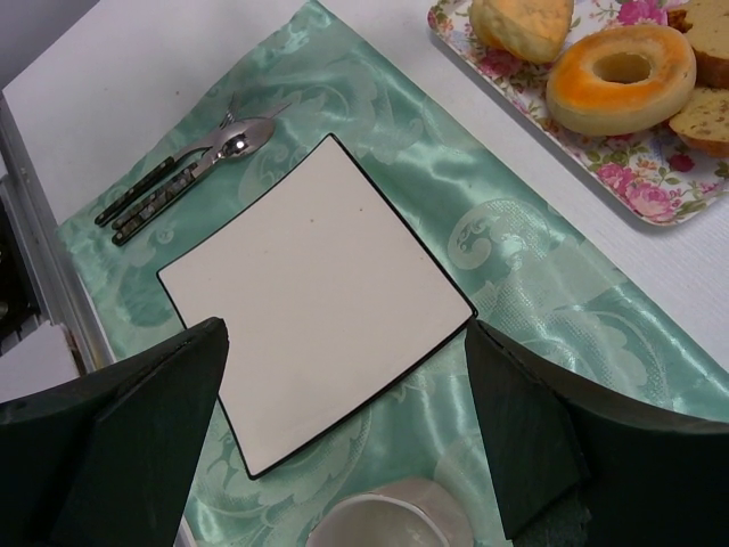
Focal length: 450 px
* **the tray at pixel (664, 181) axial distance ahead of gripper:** 18.4cm
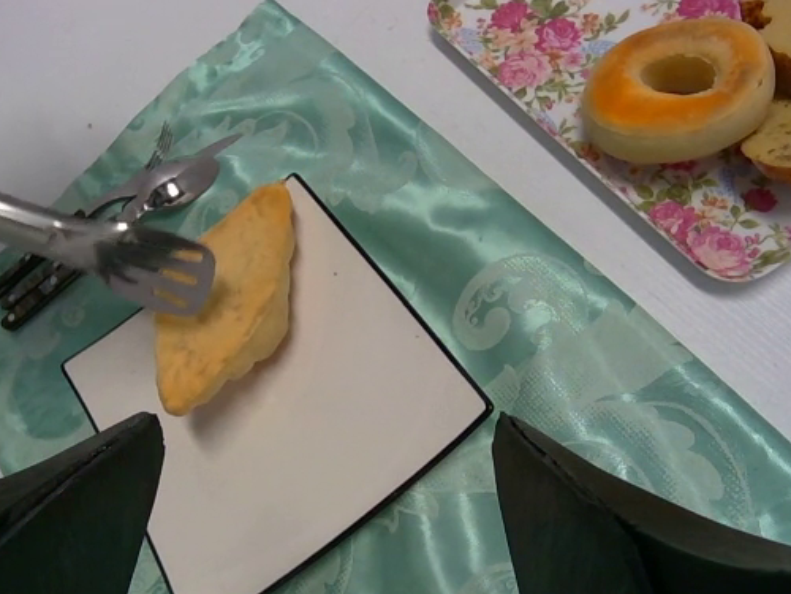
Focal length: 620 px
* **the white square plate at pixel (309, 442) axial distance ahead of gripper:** 11.4cm
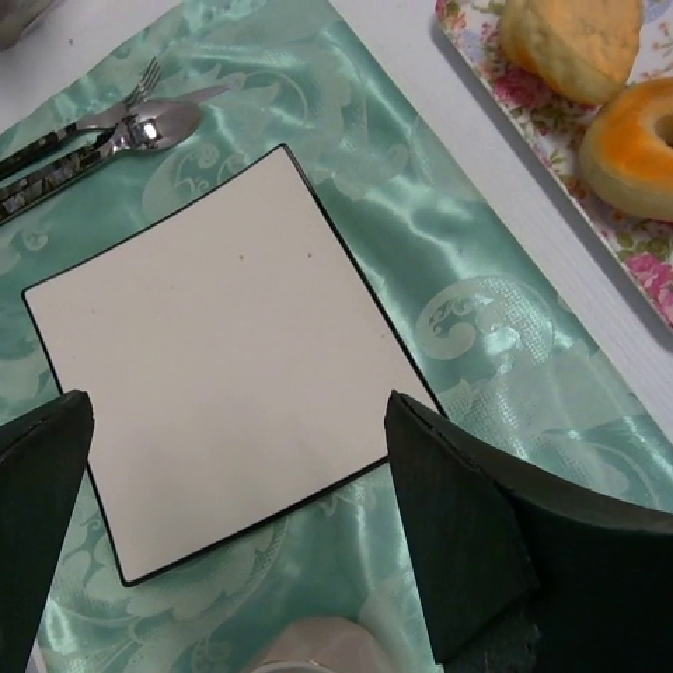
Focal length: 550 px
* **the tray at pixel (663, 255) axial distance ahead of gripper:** 16.5cm
